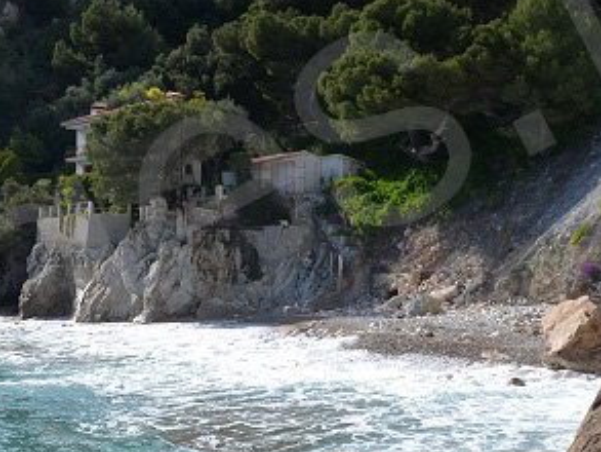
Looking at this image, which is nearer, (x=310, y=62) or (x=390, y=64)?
(x=390, y=64)

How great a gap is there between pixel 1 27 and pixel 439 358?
54.9 metres

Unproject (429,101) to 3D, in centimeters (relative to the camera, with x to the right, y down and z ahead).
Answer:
(431, -420, 3623)

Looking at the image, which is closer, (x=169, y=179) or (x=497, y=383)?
(x=497, y=383)

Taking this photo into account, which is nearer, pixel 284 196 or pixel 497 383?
pixel 497 383

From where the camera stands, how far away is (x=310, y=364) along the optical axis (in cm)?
2446

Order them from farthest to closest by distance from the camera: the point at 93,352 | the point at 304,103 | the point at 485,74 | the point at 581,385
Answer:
the point at 304,103, the point at 485,74, the point at 93,352, the point at 581,385

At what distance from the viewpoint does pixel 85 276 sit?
41.0 metres

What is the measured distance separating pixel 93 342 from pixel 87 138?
14136 millimetres

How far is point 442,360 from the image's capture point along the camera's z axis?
76.3 ft

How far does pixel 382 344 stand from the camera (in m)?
25.7

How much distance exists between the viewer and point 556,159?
35.4m

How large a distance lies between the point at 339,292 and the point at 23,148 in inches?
1060

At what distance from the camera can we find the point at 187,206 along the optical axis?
39.7 meters

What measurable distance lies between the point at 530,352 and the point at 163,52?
44.3m

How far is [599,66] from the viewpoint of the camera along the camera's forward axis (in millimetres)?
36592

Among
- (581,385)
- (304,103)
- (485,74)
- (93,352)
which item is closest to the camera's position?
(581,385)

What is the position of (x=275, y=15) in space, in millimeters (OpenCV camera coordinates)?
(-1090, -9066, 45466)

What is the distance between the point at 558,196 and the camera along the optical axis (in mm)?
33230

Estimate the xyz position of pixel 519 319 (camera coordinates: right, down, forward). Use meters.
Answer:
(5.47, 2.34, 27.23)

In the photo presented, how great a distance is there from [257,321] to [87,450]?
17.4 meters

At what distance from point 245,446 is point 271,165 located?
81.2 ft

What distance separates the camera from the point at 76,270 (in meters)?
41.8
